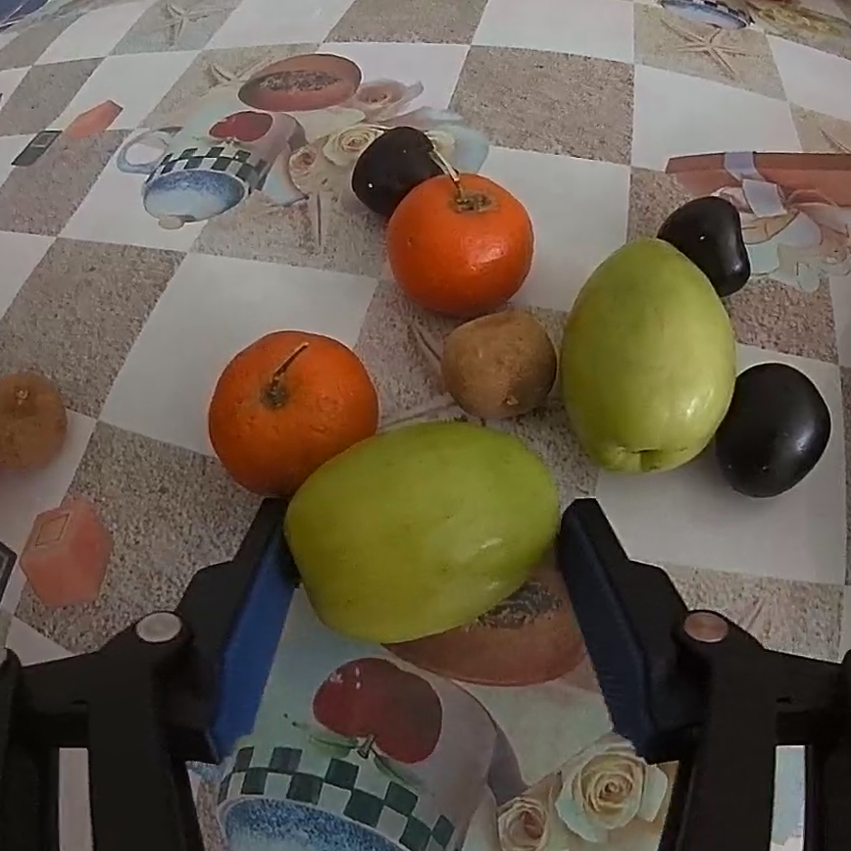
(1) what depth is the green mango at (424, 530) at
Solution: 9.5 cm
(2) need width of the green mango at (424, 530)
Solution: 4.9 cm
